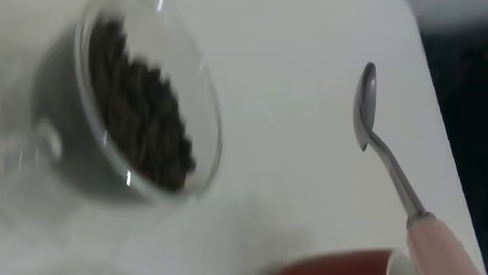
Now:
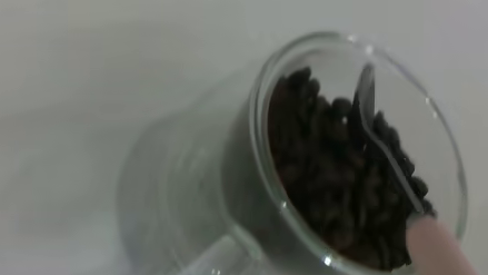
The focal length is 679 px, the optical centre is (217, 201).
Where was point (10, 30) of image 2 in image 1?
out of view
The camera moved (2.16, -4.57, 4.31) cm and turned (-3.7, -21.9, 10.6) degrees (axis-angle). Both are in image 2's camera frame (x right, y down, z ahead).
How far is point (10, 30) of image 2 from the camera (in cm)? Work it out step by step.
In image 1: out of view, so can't triangulate
Depth ≈ 26.3 cm
